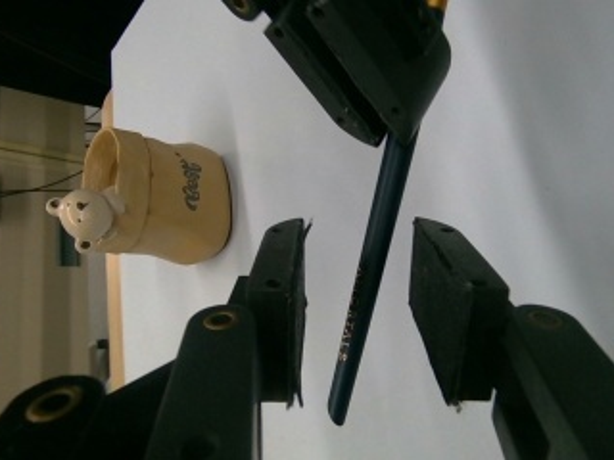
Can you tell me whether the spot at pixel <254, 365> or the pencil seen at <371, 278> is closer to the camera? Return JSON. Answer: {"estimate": "spot at pixel <254, 365>"}
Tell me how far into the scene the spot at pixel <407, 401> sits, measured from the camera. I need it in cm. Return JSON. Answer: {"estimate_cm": 18.2}
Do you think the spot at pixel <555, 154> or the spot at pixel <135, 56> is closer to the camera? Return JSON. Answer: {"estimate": "spot at pixel <555, 154>"}
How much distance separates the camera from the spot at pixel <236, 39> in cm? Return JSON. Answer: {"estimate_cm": 30.0}
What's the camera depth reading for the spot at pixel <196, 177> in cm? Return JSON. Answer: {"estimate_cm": 27.0}
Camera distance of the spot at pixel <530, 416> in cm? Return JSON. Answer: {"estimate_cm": 6.3}
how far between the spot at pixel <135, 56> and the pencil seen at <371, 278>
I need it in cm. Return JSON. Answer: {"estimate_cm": 44.1}
